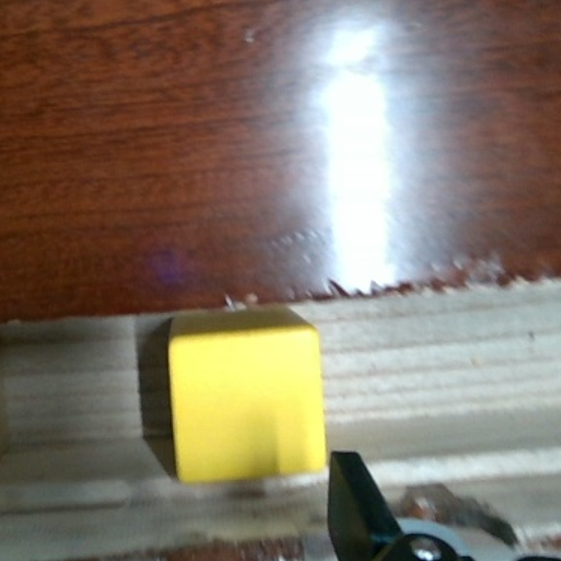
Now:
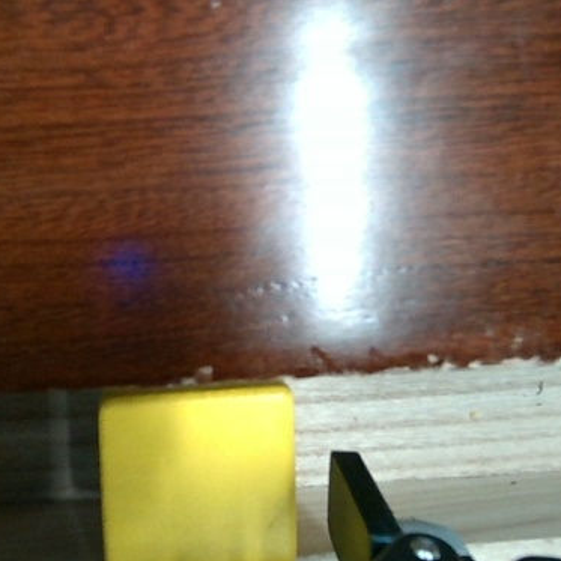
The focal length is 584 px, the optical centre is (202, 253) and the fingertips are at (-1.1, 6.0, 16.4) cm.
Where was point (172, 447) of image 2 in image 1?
[225, 375]
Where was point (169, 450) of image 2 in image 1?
[222, 377]
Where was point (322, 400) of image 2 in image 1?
[345, 351]
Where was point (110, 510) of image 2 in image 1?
[178, 425]
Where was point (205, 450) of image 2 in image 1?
[251, 377]
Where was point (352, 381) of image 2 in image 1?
[369, 332]
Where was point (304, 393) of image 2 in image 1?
[330, 345]
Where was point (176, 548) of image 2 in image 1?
[230, 455]
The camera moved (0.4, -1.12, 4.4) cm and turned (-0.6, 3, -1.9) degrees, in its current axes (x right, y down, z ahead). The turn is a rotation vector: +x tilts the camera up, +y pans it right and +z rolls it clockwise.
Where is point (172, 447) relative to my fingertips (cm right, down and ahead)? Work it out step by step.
Match in image 1: (225, 375)
Lens distortion: small
Without the rotation = (225, 375) rotated by (0.6, -3, 1.9) degrees = (190, 369)
Parallax in y = 369 − 447 = -78 px
Pixels from centre = 369 − 253 = 116 px
Depth = (focal length × move down − pixels from centre × move ahead) ÷ parallax = (584 × (-1.12) − 116 × 4.4) ÷ (-78) = (-654.08 − 510.4) ÷ (-78) = -1164.48 ÷ (-78) = 14.9 cm
Right of the camera = (x − centre x) × depth ÷ focal length = (172 − 202) × 14.9 ÷ 584 = -0.8 cm
Down from the camera = (y − centre y) × depth ÷ focal length = (447 − 253) × 14.9 ÷ 584 = 4.9 cm
Offset = (right, down, depth) − fingertips = (-0.8, 4.9, 14.9) − (-1.1, 6.0, 16.4) = (0.3, -1.1, -1.5) cm
Would closing now pinch that exact spot? maybe
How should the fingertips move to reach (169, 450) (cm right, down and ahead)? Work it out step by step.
Match in image 1: (222, 377)
Lens distortion: small
Without the rotation = (222, 377) rotated by (0.6, -3, 1.9) degrees = (187, 371)
Parallax in y = 371 − 450 = -79 px
Pixels from centre = 371 − 253 = 118 px
Depth = (focal length × move down − pixels from centre × move ahead) ÷ parallax = (584 × (-1.12) − 118 × 4.4) ÷ (-79) = (-654.08 − 519.2) ÷ (-79) = -1173.28 ÷ (-79) = 14.9 cm
Right of the camera = (x − centre x) × depth ÷ focal length = (169 − 202) × 14.9 ÷ 584 = -0.8 cm
Down from the camera = (y − centre y) × depth ÷ focal length = (450 − 253) × 14.9 ÷ 584 = 5.0 cm
Offset = (right, down, depth) − fingertips = (-0.8, 5.0, 14.9) − (-1.1, 6.0, 16.4) = (0.3, -1.0, -1.5) cm
Would closing now pinch that exact spot? maybe
